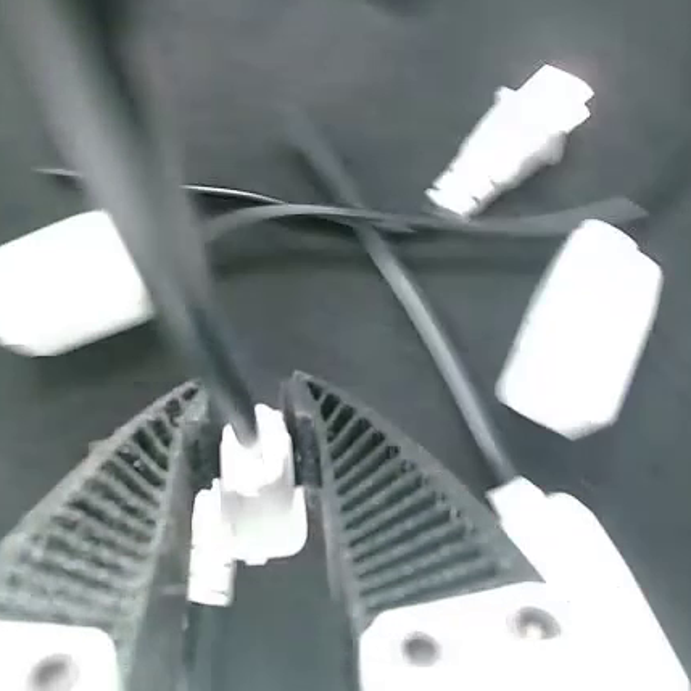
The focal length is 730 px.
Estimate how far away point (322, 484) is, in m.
0.105
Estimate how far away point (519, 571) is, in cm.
8.6
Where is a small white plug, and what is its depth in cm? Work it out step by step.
Location: (519, 136)
Endpoints: (464, 217), (565, 73)
Span in pixels = √((565 - 464)² + (217 - 73)²) = 176 px
Actual span ≈ 5.9 cm
Distance from the camera = focal length · actual span / span in pixels = 730 · 5.9 / 176 = 24.5 cm
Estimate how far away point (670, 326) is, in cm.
21.6
